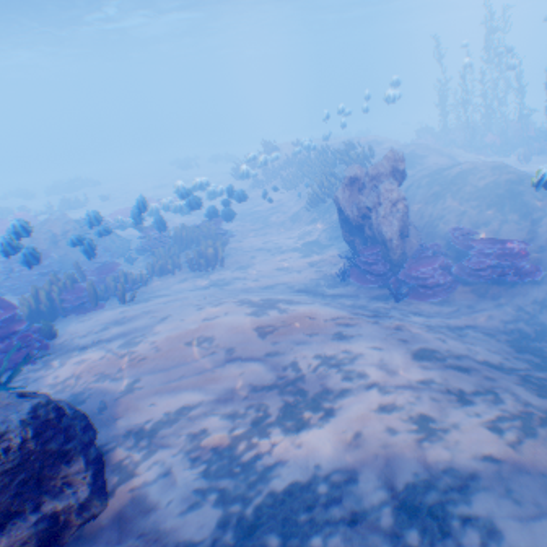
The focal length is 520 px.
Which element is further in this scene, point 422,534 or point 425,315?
point 425,315

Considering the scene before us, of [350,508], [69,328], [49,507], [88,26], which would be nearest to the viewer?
[350,508]

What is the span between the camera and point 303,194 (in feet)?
71.4

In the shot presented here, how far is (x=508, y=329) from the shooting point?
29.4 feet

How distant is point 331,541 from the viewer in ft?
12.6

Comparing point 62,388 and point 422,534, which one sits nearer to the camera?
point 422,534

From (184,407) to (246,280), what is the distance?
27.5ft

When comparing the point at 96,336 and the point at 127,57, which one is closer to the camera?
the point at 96,336

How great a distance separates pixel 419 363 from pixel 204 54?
79991mm

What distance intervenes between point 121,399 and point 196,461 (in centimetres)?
166

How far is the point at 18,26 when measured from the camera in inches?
1563

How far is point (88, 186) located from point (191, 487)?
4249 cm

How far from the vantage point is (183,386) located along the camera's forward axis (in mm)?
6207

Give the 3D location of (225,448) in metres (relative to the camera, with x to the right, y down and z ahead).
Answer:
(-0.41, 1.59, 5.05)

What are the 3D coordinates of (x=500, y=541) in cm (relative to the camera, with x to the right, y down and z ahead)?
(154, 179, 355)

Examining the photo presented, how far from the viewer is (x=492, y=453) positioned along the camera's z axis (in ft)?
14.2

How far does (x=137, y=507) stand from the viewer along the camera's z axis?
4635 millimetres

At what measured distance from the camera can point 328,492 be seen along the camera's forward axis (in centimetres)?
425

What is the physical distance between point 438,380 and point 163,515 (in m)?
2.94

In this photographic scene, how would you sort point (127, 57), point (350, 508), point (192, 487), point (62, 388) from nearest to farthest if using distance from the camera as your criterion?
point (350, 508)
point (192, 487)
point (62, 388)
point (127, 57)

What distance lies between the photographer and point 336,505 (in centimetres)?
410

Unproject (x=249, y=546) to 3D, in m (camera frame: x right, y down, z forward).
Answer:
(-0.14, 1.93, 3.98)

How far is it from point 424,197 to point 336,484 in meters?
11.3
